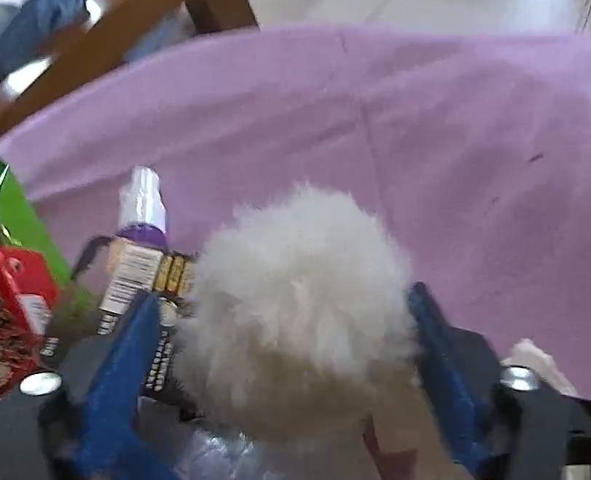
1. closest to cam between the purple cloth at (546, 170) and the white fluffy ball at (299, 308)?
The white fluffy ball, it seems.
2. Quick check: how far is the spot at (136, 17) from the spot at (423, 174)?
~74.4 centimetres
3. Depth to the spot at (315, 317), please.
9.9 centimetres from the camera.
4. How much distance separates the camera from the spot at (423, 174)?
16.7 centimetres, roughly.
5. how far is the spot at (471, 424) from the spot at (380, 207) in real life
Somewhere around 10.6 centimetres.
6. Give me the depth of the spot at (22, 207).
The camera is 19.8 centimetres from the spot at (22, 207).
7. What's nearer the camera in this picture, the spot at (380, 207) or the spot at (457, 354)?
Going with the spot at (457, 354).
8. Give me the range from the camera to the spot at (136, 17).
Approximately 70.9 centimetres.
